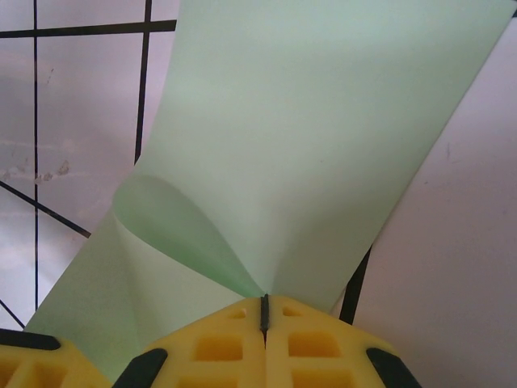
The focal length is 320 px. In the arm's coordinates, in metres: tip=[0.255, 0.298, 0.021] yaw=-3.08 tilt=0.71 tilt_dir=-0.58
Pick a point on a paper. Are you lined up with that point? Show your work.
Paper: pixel (323, 121)
Going straight down, the gripper lands at: (285, 302)
Error right in the image ~ 0.015 m
Error up in the image ~ 0.055 m
Image right, in the arm's axes = (cos(yaw), sin(yaw)) = (cos(-3.08), sin(-3.08)) = (-0.998, -0.062)
Image up, in the arm's axes = (-sin(yaw), cos(yaw)) = (0.062, -0.998)
Move = error right * image right + error up * image up = 0.015 * (-0.998, -0.062) + 0.055 * (0.062, -0.998) = (-0.012, -0.056) m
Goal = tip + move = (0.255, 0.298) + (-0.012, -0.056) = (0.243, 0.242) m
Length of the move = sqrt((-0.012)**2 + (-0.056)**2) = 0.057 m
Lined up (within 0.02 m)? 0.057 >= 0.02, so no
